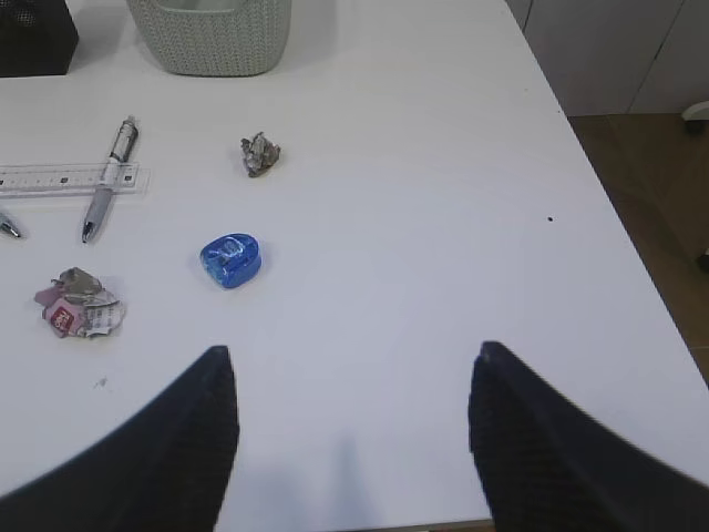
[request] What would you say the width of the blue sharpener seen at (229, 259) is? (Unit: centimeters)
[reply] About 4.0 centimeters.
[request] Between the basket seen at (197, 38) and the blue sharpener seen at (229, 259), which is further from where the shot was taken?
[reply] The basket is further.
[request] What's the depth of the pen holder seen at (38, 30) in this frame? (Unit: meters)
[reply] Around 0.514 meters.
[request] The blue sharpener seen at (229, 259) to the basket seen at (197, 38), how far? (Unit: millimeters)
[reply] About 246 millimeters apart.
